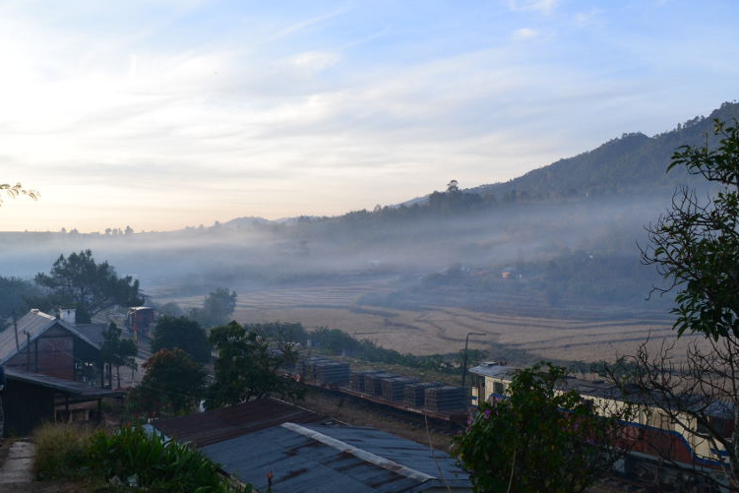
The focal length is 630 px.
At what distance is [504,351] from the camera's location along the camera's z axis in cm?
6957

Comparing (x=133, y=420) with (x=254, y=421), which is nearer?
(x=254, y=421)

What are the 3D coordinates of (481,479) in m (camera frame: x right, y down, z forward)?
(1.50, 3.15, 8.68)

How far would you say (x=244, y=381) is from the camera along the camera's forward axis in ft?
92.5

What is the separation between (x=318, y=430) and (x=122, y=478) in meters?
9.44

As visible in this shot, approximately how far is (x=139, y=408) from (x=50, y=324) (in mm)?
13427

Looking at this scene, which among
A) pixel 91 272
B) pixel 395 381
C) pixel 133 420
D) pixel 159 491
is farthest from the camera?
pixel 91 272

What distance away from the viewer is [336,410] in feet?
119

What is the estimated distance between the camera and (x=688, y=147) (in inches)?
267

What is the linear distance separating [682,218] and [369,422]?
2798 cm

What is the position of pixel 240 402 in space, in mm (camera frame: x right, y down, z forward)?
(-5747, 6946, 27688)

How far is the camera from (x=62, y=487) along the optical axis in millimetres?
10178

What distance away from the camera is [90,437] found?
1196 centimetres

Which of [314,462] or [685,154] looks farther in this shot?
[314,462]

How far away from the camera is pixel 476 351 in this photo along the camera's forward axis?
2420 inches

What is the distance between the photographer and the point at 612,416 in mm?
9027

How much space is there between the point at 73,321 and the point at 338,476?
46595 millimetres

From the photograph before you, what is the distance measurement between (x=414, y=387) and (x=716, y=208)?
26792 mm

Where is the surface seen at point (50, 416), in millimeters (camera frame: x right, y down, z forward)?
(-11644, 6222, 22327)

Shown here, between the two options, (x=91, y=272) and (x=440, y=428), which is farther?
(x=91, y=272)

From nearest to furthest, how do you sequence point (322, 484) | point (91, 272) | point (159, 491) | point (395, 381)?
point (159, 491), point (322, 484), point (395, 381), point (91, 272)

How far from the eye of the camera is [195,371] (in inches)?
1232

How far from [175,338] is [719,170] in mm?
41674
